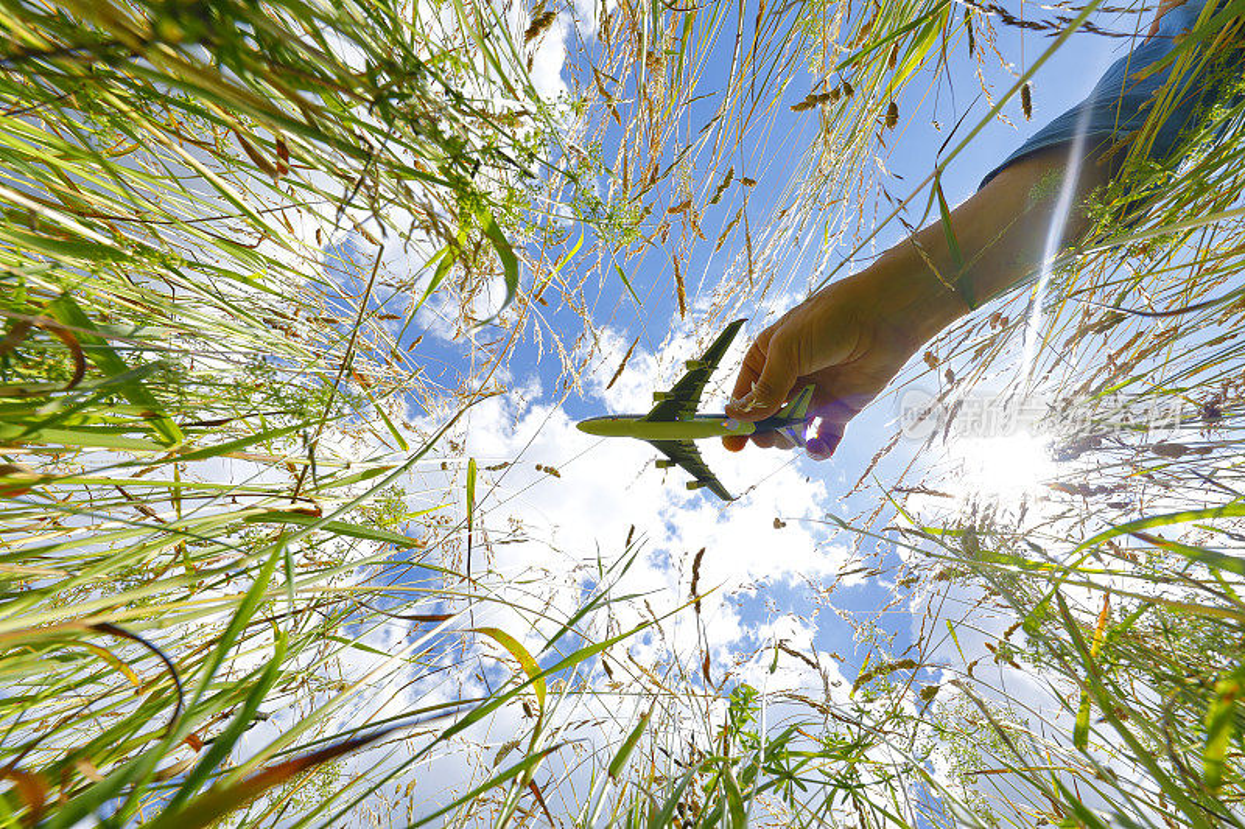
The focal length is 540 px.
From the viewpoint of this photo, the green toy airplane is 32.5 centimeters away.
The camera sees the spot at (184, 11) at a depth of 11.7 centimeters.
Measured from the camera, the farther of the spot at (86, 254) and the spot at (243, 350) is the spot at (243, 350).
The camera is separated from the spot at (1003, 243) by 29.3 centimeters.
